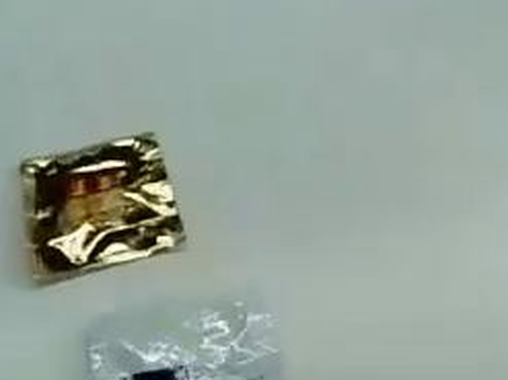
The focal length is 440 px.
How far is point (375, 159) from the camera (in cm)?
19.7
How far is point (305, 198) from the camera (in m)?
0.18
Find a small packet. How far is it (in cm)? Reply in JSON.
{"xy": [184, 374], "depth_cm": 14.2}
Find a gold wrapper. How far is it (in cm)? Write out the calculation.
Position in the image: (101, 206)
Edges: (27, 223), (171, 187)
Apparent span = sqrt((171 - 27)^2 + (223 - 187)^2) = 148 px
True span: about 6.2 cm
Depth = focal length * true span / apparent span = 440 * 6.2 / 148 = 18.4 cm
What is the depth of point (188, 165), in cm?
18.7
